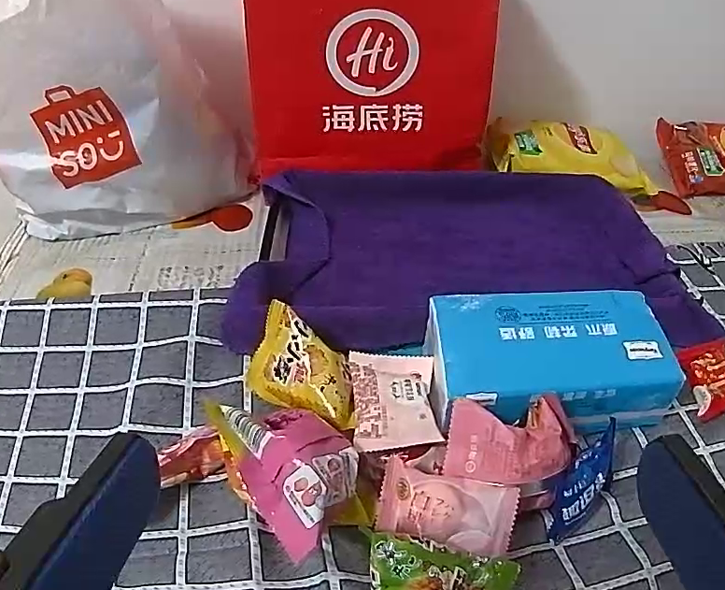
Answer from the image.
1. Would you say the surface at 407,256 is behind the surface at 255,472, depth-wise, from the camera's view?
Yes
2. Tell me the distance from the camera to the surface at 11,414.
14.1in
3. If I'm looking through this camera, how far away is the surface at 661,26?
23.4in
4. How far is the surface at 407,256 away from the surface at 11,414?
13.8in
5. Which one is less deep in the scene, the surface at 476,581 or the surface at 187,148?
The surface at 476,581
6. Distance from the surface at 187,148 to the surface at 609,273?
15.7in
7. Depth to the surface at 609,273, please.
18.5in
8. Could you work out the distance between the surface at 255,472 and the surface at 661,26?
26.9in
